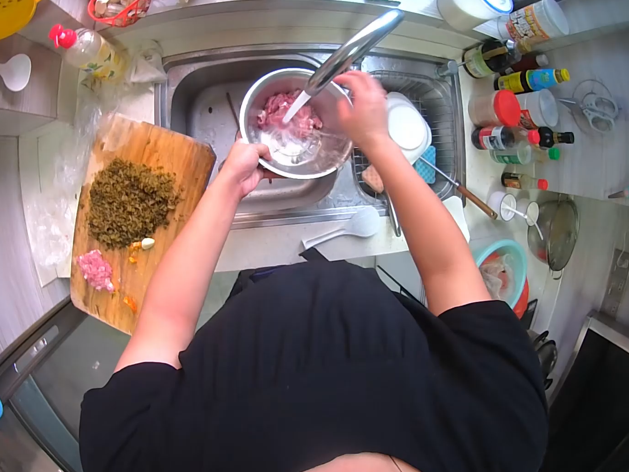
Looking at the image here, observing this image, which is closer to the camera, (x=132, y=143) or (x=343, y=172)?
(x=132, y=143)

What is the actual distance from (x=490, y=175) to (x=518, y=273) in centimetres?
32.3

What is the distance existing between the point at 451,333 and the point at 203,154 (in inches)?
21.21

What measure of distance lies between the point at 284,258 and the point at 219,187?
0.961 ft

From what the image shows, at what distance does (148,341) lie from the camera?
0.27 meters

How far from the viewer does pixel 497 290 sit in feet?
2.15

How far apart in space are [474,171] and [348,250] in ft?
1.45

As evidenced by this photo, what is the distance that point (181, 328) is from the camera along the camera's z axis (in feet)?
1.03

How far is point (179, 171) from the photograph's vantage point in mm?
533

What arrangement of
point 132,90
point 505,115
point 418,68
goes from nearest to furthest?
point 132,90
point 505,115
point 418,68

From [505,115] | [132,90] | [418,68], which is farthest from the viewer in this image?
[418,68]

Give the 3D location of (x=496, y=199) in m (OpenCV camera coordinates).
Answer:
(0.535, -0.097, 0.698)

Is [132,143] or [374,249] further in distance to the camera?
[374,249]

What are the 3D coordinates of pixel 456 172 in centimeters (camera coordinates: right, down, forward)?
(40.4, -17.4, 70.9)

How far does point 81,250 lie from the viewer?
1.757ft

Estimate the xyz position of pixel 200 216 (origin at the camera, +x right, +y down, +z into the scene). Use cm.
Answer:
(-16.2, -2.6, 37.8)

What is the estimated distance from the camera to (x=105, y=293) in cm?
56.5

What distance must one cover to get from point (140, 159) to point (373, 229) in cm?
57.2

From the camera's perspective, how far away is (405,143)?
692 millimetres

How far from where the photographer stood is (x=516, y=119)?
564 mm

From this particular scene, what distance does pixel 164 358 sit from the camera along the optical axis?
244mm

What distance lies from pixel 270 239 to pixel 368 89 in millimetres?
398

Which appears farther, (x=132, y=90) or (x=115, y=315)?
(x=115, y=315)
